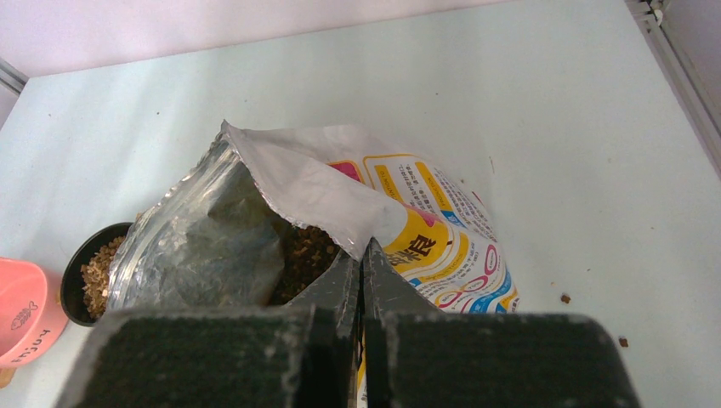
Depth to the black bowl @ <95, 272>, please. approximately 44.0 cm
Which is at a greater distance from the camera, the kibble @ <306, 251> or the pink bowl @ <21, 310>? the pink bowl
is the camera less than 10 cm away from the bag @ <429, 242>
(yes/no) no
Which is further off, the spot at pixel <112, 182> or the spot at pixel <294, 265>? the spot at pixel <112, 182>
How far does the camera sit from the spot at pixel <644, 381>? approximately 34.4 cm
Given the spot at pixel <140, 63> and the spot at pixel <691, 170>, return the one farther from the camera. the spot at pixel <140, 63>
From this vantage point, how far off is the spot at pixel <648, 168>? approximately 43.6 cm
How far into the scene is the spot at pixel <697, 208>, counting from the camera? approximately 40.6 cm
